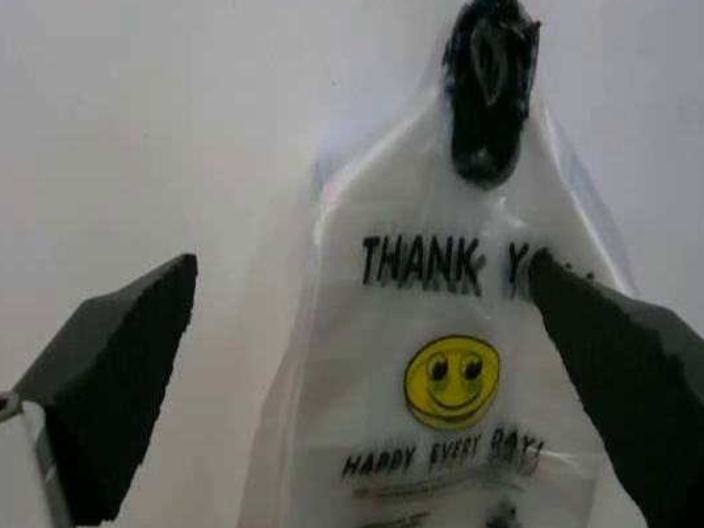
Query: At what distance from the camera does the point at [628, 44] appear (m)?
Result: 0.465 m
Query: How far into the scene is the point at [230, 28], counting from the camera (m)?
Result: 0.355 m
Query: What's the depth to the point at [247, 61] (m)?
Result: 0.361 m
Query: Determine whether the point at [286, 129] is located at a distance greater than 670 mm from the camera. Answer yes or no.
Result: No
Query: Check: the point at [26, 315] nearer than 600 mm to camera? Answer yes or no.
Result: Yes
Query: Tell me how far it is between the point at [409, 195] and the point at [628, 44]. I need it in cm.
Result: 29.1 cm
